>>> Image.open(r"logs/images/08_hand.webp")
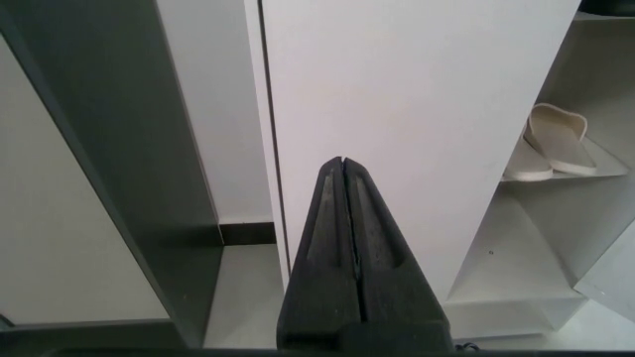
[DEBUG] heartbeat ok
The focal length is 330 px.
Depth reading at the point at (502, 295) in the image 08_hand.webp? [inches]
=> 20.6 inches
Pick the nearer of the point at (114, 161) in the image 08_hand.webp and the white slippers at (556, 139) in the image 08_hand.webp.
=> The point at (114, 161) in the image 08_hand.webp
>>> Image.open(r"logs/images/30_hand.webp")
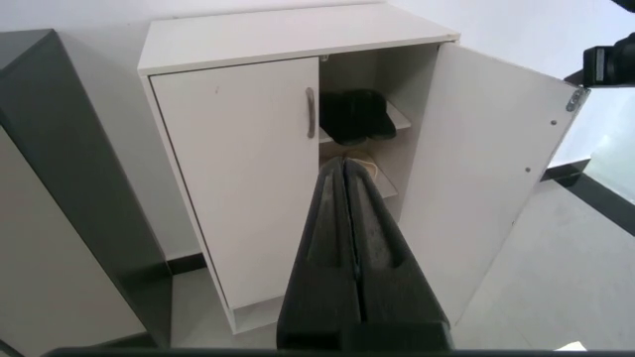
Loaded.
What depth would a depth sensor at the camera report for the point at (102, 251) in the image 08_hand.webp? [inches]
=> 15.5 inches
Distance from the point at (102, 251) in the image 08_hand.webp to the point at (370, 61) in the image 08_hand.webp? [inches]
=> 14.9 inches
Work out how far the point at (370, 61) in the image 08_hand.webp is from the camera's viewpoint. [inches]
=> 10.5 inches
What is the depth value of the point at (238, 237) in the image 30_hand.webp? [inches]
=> 26.6 inches
